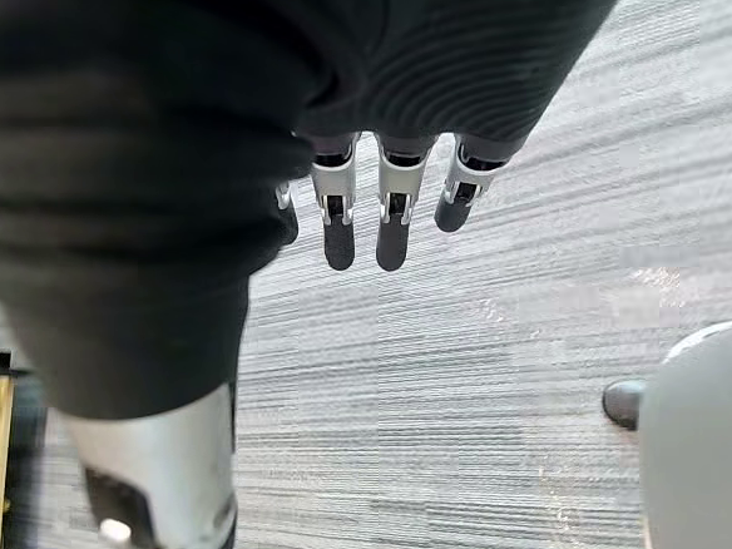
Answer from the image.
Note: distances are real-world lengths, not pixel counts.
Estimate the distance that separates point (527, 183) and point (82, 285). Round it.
25 inches
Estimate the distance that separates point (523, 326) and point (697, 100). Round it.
15 inches
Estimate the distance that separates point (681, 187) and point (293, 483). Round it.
30 inches
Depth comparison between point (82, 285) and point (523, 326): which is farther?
point (523, 326)
